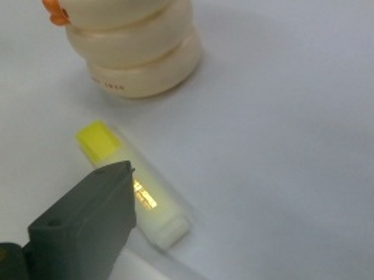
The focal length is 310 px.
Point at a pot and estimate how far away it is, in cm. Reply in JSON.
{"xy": [127, 34], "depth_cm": 21.4}
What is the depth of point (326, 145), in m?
0.207
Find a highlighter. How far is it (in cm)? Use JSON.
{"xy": [152, 195], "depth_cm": 18.7}
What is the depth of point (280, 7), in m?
0.317
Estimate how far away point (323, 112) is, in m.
0.224
